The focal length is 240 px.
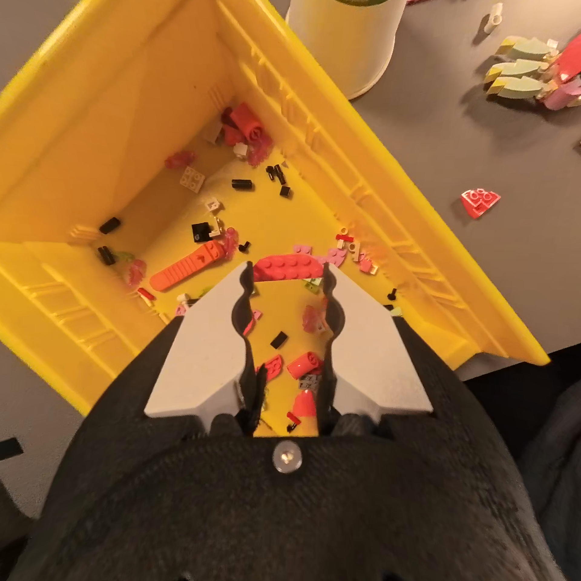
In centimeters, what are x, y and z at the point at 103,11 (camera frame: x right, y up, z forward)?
(-8.6, 12.8, 11.2)

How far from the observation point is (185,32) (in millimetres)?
141

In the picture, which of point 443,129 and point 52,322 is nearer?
point 52,322

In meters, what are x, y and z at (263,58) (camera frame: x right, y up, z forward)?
(-0.015, 0.127, 0.133)

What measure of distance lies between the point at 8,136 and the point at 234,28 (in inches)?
5.12

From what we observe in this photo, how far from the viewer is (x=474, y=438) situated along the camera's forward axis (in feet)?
0.187

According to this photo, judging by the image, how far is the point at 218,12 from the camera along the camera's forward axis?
134 millimetres

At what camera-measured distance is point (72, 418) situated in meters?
0.248

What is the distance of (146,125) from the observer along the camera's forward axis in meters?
0.170

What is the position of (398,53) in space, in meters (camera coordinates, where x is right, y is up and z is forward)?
(0.089, 0.195, 0.200)

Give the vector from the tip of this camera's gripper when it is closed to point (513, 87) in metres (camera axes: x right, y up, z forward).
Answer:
(0.173, 0.143, 0.037)

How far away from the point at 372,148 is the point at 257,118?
4.89 inches

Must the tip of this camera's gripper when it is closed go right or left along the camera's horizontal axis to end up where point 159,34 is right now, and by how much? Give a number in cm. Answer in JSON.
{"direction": "left", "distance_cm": 7.2}

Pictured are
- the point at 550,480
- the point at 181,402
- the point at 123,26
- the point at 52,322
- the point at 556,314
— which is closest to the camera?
the point at 181,402

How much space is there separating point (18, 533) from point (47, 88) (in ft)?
6.119

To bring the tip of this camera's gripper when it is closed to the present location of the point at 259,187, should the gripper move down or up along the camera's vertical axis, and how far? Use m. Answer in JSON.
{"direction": "up", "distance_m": 0.075}

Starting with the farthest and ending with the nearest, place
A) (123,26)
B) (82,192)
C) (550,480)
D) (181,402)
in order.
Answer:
(550,480), (82,192), (123,26), (181,402)

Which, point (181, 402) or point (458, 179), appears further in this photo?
point (458, 179)

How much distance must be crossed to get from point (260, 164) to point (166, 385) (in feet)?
0.648

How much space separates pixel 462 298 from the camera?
5.88 inches

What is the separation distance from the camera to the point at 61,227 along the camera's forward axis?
187 millimetres

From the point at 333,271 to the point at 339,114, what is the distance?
0.247 feet

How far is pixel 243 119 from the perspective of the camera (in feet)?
0.635

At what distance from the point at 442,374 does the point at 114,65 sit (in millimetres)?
210

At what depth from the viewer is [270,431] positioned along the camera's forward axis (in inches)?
9.55

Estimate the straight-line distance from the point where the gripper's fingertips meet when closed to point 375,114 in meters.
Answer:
0.163

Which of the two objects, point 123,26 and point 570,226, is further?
point 570,226
